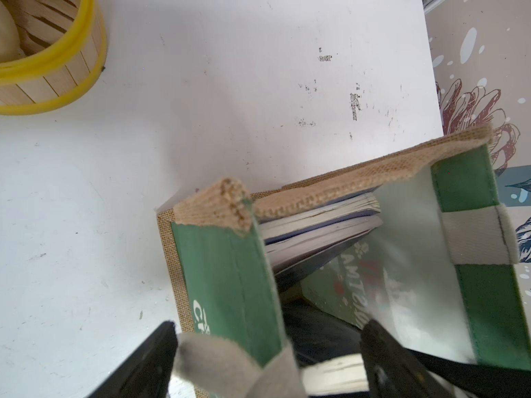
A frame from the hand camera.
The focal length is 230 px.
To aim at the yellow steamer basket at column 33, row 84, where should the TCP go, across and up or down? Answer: left 0.187 m, up 0.083 m
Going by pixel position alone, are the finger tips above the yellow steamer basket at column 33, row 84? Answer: no
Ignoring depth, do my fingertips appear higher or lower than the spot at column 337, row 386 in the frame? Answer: higher
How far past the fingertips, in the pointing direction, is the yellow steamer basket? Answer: 0.141 m
